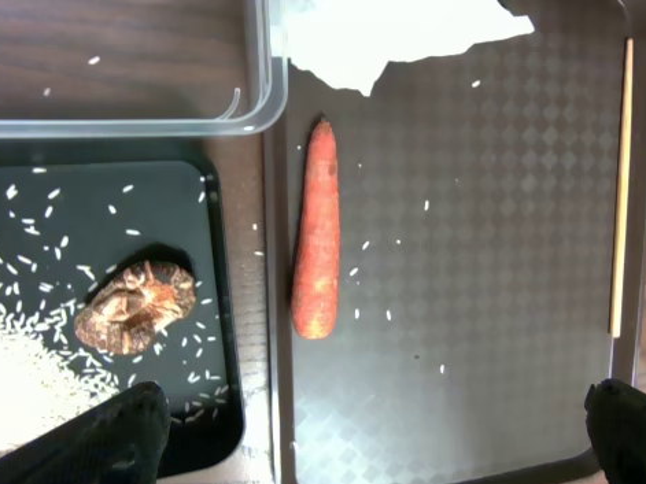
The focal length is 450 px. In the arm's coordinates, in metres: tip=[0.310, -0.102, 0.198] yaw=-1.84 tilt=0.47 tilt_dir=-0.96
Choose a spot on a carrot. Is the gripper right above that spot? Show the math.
Carrot: at (316, 276)
Going straight down, the gripper lands at: (282, 270)
Gap right in the picture ≈ 0.019 m
Gap up in the picture ≈ -0.001 m
Picture right, in the arm's axes = (cos(yaw), sin(yaw)) = (cos(-1.84), sin(-1.84)) = (-0.266, -0.964)
Picture up, in the arm's axes = (-sin(yaw), cos(yaw)) = (0.964, -0.266)
Move = gap right × picture right + gap up × picture up = 0.019 × (-0.266, -0.964) + (-0.001) × (0.964, -0.266) = (-0.006, -0.018) m
New position = tip + move = (0.310, -0.102) + (-0.006, -0.018) = (0.304, -0.120) m
Length of the move = √((-0.006)² + (-0.018)²) = 0.019 m
Lined up (within 0.02 m)? 0.019 < 0.02, so yes
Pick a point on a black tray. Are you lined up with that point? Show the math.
Black tray: at (428, 402)
Going straight down, the gripper lands at: (282, 270)
Gap right in the picture ≈ 0.107 m
Gap up in the picture ≈ -0.105 m
Picture right, in the arm's axes = (cos(yaw), sin(yaw)) = (cos(-1.84), sin(-1.84)) = (-0.266, -0.964)
Picture up, in the arm's axes = (-sin(yaw), cos(yaw)) = (0.964, -0.266)
Move = gap right × picture right + gap up × picture up = 0.107 × (-0.266, -0.964) + (-0.105) × (0.964, -0.266) = (-0.130, -0.075) m
New position = tip + move = (0.310, -0.102) + (-0.130, -0.075) = (0.180, -0.177) m
Length of the move = √((-0.130)² + (-0.075)²) = 0.150 m
Lined up (within 0.02 m)? 0.150 ≥ 0.02, so no
